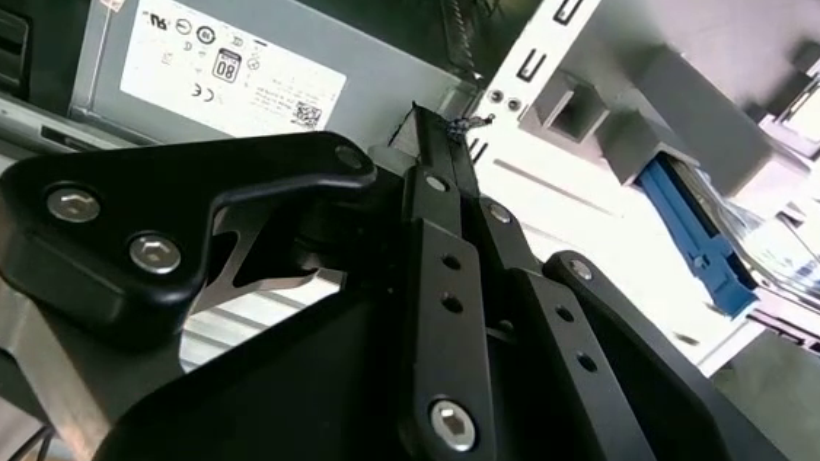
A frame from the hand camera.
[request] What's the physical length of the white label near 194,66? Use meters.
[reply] 0.077 m, roughly.
